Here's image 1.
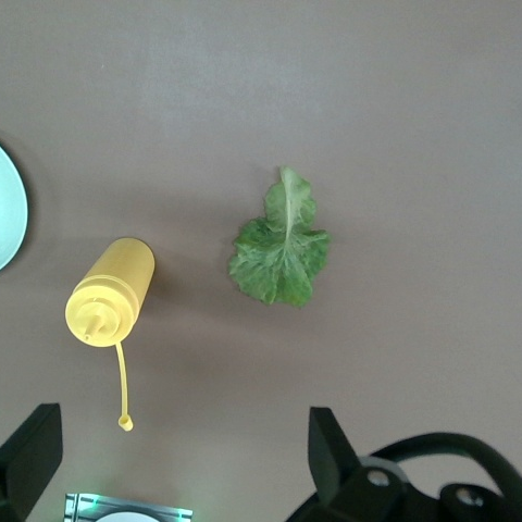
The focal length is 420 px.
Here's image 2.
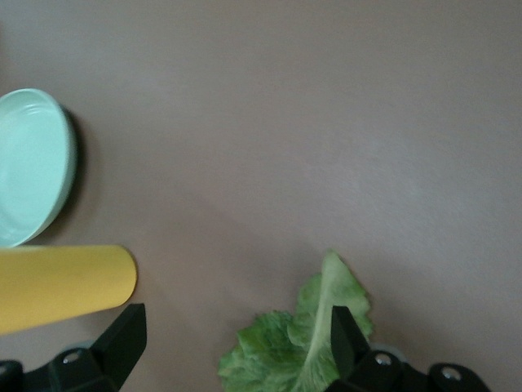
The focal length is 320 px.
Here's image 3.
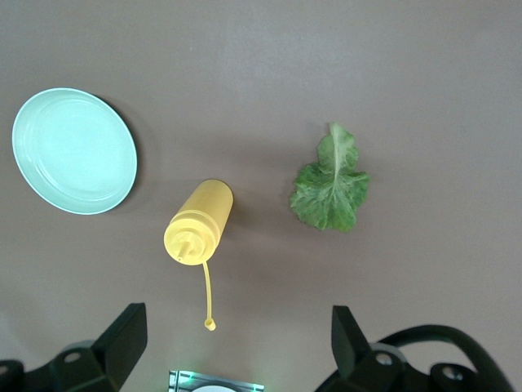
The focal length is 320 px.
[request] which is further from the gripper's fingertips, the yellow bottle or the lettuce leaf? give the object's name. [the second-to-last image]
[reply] The yellow bottle.
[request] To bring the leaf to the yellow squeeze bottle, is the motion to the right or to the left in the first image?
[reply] Left.
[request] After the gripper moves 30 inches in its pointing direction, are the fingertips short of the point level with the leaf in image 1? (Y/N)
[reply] N.
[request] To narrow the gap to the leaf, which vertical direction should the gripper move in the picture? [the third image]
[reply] Up.
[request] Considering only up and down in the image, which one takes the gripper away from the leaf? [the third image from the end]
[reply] Down.
